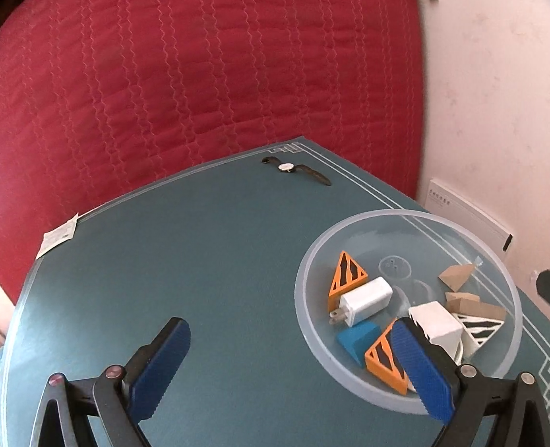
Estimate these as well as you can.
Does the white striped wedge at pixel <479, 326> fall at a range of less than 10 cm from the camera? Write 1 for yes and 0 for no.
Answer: 0
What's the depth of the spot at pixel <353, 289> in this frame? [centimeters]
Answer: 19.8 cm
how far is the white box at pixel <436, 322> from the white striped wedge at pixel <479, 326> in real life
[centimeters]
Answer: 5.0 cm
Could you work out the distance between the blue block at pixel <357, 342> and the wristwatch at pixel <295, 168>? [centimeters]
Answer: 34.5 cm
